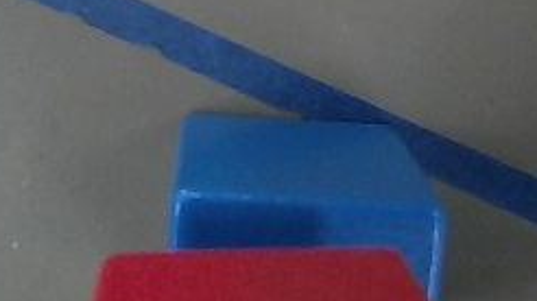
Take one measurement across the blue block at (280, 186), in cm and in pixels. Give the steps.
Actual size ≈ 5.1 cm
Endpoints: (174, 163), (449, 224)
Size in the image = √((449 − 174)² + (224 − 163)²) = 282 px
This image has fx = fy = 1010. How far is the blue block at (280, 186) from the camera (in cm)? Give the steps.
Depth = focal length × actual size ÷ size in the image = 1010 × 5.1 ÷ 282 = 18.3 cm
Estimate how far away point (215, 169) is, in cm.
19.0
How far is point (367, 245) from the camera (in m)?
0.178
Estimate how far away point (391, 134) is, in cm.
21.7
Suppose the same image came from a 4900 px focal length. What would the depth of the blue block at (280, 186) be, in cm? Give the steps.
Depth = focal length × actual size ÷ size in the image = 4900 × 5.1 ÷ 282 = 88.6 cm
